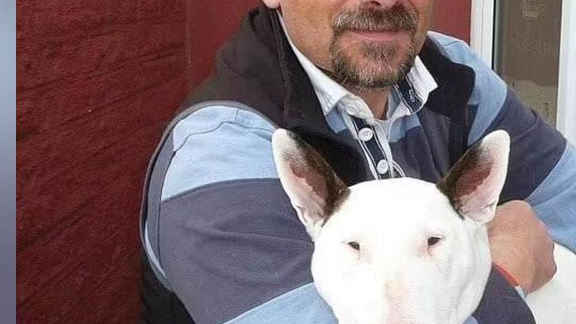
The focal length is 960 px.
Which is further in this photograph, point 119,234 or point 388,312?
point 119,234

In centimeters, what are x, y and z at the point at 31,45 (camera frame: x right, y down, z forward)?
(-21, -9, 79)

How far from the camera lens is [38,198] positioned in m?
0.82

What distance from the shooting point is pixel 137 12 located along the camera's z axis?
2.88ft

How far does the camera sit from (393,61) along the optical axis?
0.83 meters

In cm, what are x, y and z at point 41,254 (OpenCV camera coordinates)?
(-21, 8, 83)

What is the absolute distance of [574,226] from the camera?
934 millimetres

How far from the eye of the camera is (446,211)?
77 cm

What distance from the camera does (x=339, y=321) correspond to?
2.40ft

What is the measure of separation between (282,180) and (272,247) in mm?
53

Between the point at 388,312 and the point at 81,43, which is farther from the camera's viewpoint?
the point at 81,43

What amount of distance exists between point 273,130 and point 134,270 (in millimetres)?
195

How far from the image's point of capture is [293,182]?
76 centimetres

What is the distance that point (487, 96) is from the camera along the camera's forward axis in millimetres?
914

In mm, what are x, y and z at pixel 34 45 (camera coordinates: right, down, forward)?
(-205, -94, 794)

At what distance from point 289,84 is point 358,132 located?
0.08 meters

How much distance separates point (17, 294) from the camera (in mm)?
813

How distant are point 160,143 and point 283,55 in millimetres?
130

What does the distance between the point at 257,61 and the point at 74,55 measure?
15 cm

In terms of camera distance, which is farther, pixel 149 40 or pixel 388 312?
pixel 149 40

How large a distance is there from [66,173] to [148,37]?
15 cm
